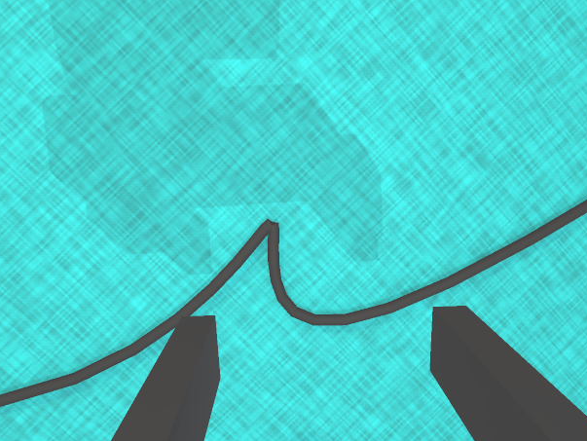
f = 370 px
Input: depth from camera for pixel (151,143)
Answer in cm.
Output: 15.9 cm.
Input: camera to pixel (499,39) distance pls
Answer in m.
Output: 0.170 m.
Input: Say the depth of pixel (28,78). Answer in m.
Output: 0.153 m.
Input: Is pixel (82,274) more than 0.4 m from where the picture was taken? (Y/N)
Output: N.
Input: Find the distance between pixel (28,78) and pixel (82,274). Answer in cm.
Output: 8.5 cm.
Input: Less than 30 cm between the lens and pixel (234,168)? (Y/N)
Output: Y.
